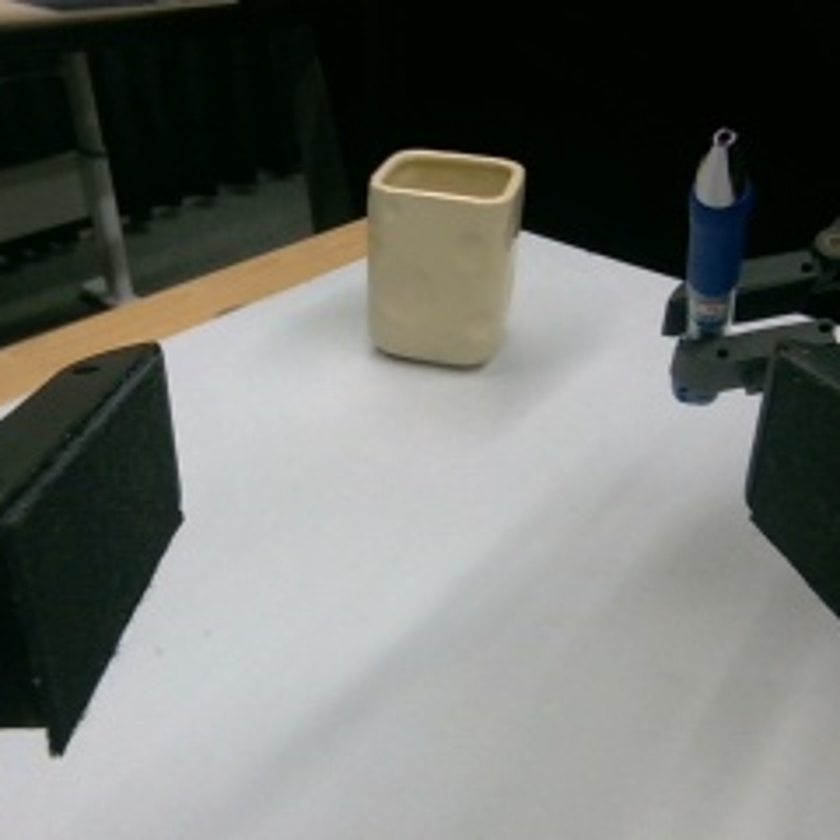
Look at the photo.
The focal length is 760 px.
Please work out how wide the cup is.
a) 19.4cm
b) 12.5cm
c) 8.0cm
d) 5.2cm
c
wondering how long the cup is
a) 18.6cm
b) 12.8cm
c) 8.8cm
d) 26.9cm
b
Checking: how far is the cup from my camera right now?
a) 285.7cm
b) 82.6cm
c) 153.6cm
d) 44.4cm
d
